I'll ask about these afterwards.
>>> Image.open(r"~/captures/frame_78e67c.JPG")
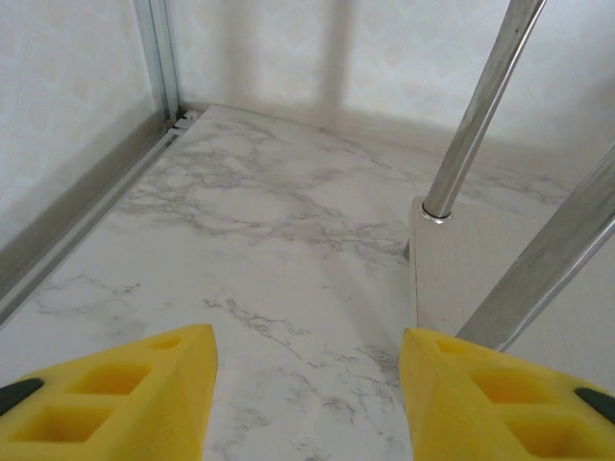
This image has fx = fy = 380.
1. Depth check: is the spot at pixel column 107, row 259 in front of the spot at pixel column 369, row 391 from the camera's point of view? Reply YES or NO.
NO.
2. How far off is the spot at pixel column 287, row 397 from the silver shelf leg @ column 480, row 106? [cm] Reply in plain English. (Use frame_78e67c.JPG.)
Around 26.1 cm, point to point.
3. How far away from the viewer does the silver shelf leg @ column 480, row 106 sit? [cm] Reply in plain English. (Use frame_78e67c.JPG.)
Around 27.3 cm.
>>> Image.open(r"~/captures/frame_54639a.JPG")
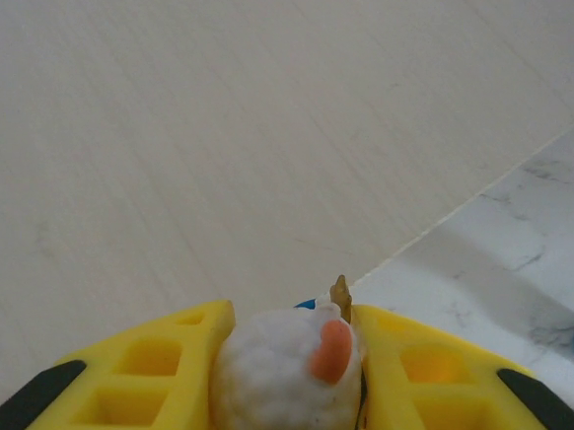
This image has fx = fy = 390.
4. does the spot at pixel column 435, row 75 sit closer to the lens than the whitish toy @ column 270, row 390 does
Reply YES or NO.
NO.
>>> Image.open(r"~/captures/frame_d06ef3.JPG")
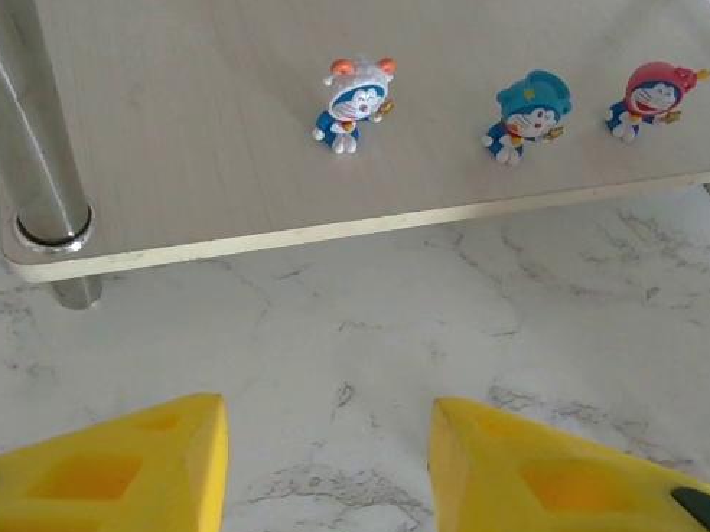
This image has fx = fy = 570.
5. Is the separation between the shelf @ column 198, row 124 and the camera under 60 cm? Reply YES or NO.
YES.
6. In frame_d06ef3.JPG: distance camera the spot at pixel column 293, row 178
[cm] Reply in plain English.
26.0 cm.
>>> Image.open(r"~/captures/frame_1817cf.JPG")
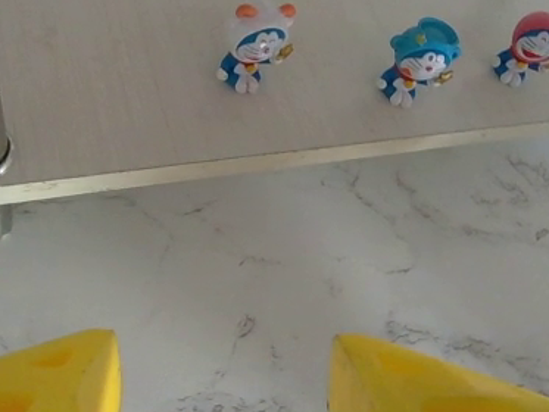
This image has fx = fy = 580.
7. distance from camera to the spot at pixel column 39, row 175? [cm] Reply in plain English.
That's 23.6 cm.
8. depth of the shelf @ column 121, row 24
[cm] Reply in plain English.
About 29.1 cm.
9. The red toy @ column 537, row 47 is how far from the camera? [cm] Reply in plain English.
Somewhere near 34.5 cm.
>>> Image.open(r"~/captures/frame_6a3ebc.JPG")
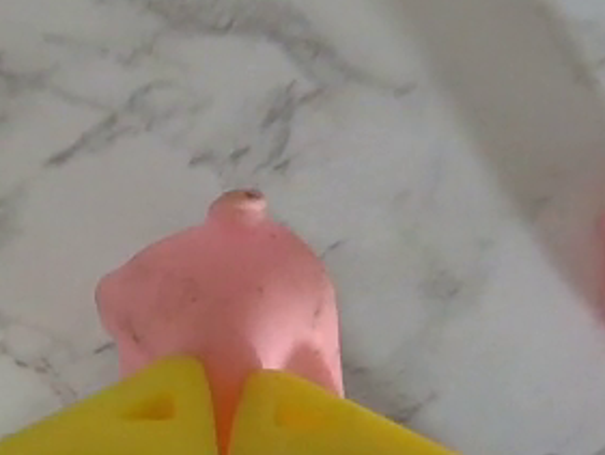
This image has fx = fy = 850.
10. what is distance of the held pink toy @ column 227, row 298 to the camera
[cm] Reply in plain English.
I'd say 10.3 cm.
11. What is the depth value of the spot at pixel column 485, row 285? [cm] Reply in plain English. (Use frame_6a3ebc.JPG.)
It's roughly 19.6 cm from the lens.
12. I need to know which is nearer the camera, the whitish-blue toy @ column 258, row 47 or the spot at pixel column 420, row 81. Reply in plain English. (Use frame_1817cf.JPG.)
Pretty sure it's the whitish-blue toy @ column 258, row 47.
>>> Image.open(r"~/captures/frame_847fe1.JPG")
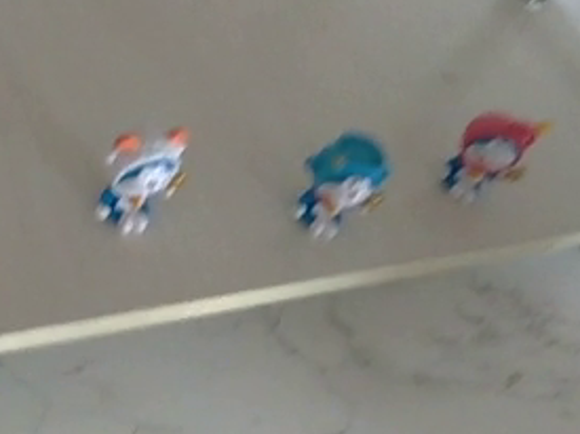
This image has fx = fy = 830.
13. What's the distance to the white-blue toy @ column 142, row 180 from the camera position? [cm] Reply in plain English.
Depth: 32.3 cm.
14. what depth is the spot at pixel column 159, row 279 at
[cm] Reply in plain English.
It's roughly 33.8 cm from the lens.
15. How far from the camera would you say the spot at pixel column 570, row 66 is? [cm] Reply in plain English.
I'd estimate 55.0 cm.
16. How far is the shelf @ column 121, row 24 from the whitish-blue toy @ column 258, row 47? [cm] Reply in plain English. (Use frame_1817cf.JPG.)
Roughly 7.8 cm in a straight line.
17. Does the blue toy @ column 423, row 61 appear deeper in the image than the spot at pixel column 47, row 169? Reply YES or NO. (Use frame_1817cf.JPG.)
YES.
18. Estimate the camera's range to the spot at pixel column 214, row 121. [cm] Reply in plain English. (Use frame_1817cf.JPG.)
Its depth is about 28.0 cm.
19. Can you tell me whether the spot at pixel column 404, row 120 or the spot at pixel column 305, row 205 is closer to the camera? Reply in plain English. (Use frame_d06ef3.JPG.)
The nearer one is the spot at pixel column 305, row 205.
